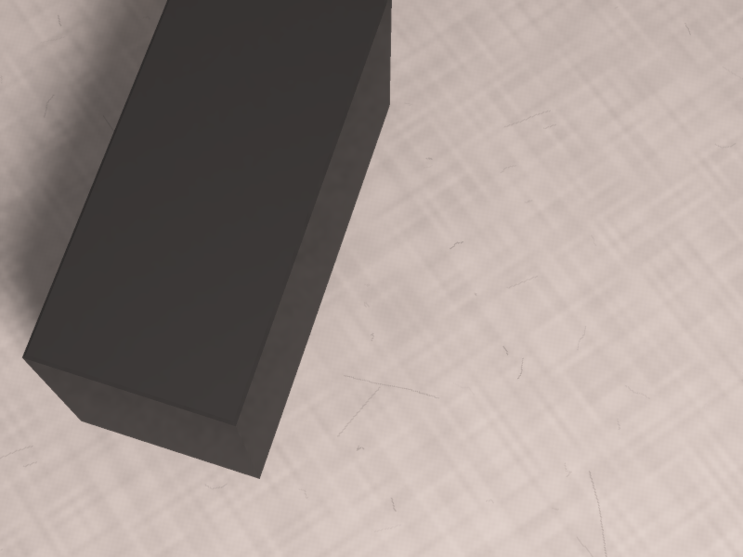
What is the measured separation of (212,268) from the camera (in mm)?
345

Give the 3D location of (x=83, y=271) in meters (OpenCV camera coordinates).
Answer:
(-0.067, -0.002, 0.345)

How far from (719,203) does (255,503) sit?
158mm

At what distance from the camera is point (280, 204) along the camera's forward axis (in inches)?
13.76

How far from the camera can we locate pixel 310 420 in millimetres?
408

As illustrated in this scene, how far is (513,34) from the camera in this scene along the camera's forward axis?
0.443 metres

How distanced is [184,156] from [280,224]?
29 mm

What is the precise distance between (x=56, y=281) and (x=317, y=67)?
8.2cm

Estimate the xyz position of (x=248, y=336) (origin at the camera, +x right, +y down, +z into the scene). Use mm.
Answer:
(-28, 13, 340)

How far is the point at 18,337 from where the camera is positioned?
41.5cm

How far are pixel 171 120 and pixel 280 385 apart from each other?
3.02 inches

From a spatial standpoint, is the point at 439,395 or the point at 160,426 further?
the point at 439,395

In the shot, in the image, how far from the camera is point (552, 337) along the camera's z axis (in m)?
0.415

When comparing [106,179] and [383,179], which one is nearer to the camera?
[106,179]

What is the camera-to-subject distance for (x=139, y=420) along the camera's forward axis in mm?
373

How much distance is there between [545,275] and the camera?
42.0 cm

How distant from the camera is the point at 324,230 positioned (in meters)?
0.380

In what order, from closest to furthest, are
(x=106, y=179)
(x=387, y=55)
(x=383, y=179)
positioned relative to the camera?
(x=106, y=179), (x=387, y=55), (x=383, y=179)

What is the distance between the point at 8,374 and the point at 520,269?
0.147 metres

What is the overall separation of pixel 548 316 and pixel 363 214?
61 millimetres

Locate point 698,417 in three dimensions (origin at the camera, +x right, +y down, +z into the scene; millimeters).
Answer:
(91, 38, 408)

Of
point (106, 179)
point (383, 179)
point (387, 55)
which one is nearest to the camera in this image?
point (106, 179)

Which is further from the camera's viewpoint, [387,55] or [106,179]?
[387,55]
